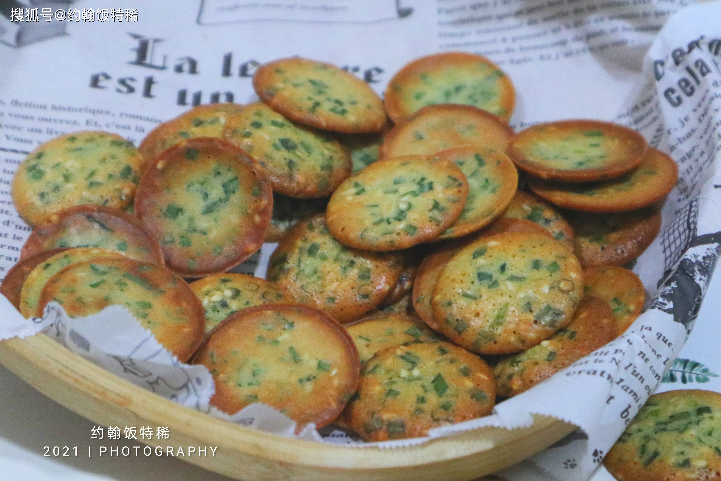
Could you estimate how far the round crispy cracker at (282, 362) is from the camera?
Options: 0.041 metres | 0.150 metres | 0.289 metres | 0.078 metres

0.289 metres

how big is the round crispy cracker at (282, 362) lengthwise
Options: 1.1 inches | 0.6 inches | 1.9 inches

1.9 inches

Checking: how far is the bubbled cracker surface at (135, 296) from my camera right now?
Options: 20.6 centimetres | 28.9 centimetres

28.9 centimetres

